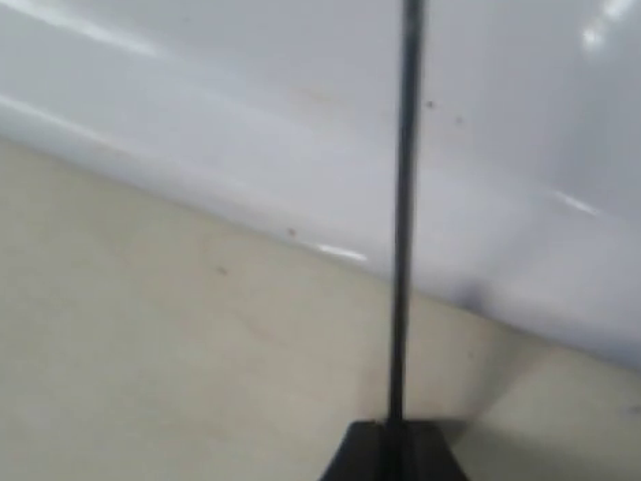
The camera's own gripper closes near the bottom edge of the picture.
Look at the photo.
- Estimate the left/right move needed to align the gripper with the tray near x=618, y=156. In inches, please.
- right 1.2 inches
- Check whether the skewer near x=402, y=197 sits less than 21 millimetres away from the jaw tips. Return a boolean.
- false
